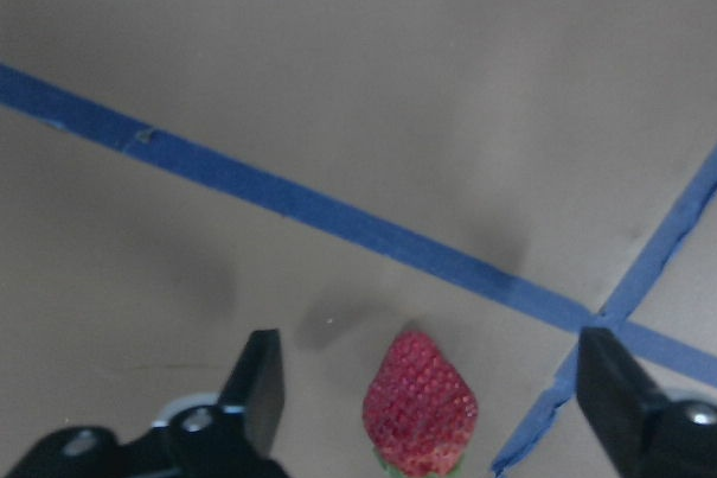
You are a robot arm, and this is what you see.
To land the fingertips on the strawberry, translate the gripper 0.1 inches to the left, 0.3 inches down and 0.7 inches back.
